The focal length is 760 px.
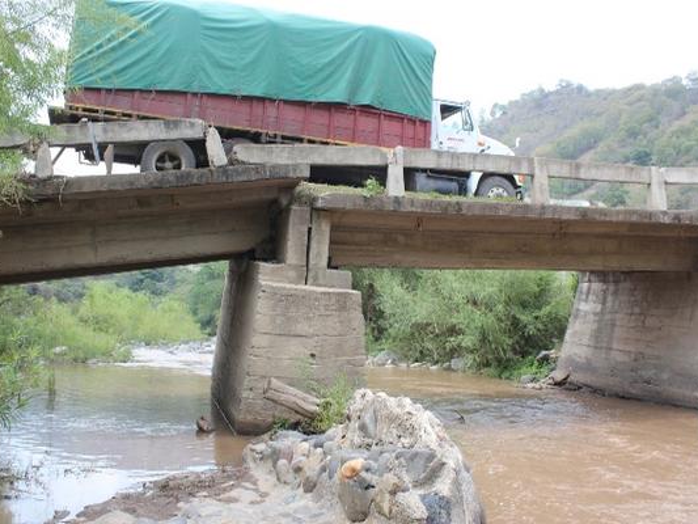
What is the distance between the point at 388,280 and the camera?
29297 mm

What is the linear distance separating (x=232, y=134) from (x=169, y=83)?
143cm

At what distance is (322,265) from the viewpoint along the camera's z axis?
10.7m

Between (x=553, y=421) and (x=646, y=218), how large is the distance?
147 inches

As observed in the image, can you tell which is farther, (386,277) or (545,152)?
(545,152)

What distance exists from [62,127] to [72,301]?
32.5 meters

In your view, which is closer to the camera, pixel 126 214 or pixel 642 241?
pixel 126 214

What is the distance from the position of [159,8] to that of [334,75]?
3416 mm

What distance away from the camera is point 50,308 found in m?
24.2

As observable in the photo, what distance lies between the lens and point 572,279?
72.0 ft

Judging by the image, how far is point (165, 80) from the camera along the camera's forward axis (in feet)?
44.7

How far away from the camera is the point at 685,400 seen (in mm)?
14554

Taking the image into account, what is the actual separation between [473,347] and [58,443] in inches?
565

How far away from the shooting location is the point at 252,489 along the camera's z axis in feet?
22.9

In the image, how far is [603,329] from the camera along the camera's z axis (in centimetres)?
1740

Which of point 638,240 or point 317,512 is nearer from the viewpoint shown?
point 317,512

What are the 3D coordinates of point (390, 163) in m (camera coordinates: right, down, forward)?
(0.59, -1.39, 10.64)

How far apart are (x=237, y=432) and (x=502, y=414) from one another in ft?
18.4

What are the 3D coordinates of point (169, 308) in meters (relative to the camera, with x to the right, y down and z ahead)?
(-9.49, 2.46, 39.91)

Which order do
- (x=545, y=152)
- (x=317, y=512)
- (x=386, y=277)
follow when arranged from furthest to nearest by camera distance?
(x=545, y=152)
(x=386, y=277)
(x=317, y=512)

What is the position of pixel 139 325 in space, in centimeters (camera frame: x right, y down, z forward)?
(-979, 297, 3525)

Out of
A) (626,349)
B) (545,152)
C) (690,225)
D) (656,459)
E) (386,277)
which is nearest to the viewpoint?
(656,459)

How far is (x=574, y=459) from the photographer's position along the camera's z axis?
954 cm
